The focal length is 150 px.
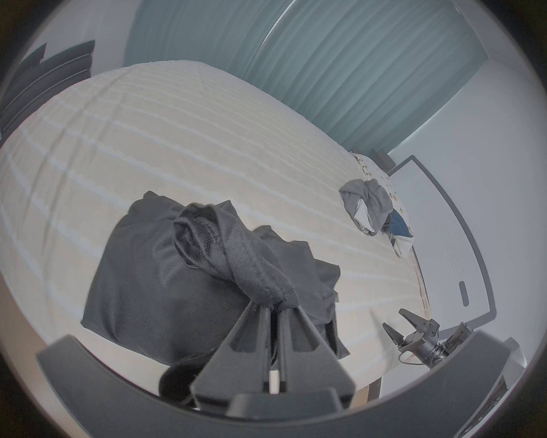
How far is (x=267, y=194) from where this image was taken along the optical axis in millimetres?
315

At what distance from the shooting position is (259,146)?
398 millimetres

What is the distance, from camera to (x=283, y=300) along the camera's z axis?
73 millimetres

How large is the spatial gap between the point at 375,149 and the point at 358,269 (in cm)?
173.9

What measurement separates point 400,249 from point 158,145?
966 mm

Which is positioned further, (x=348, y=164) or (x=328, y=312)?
(x=348, y=164)

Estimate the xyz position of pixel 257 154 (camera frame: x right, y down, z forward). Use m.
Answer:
(-0.041, -0.170, 0.372)

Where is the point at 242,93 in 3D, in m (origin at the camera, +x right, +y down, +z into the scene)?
(-0.160, -0.652, 0.619)

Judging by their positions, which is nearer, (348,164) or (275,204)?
(275,204)

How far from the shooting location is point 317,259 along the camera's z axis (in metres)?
0.28

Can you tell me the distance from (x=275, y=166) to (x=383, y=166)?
1531 mm

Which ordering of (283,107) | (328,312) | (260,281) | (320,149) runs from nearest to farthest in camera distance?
(260,281) < (328,312) < (320,149) < (283,107)

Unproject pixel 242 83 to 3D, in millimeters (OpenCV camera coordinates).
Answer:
(-202, -907, 766)

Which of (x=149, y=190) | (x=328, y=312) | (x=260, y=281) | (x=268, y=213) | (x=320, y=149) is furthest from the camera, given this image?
(x=320, y=149)

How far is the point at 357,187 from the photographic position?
514mm

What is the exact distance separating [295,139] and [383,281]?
0.65 metres

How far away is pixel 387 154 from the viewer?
52.46 inches

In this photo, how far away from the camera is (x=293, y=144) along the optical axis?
0.54 m

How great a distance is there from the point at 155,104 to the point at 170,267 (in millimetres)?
430

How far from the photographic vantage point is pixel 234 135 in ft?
1.20

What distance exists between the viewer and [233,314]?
0.517ft

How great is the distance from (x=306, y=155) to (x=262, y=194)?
35.6cm

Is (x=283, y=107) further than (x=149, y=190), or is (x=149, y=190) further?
(x=283, y=107)
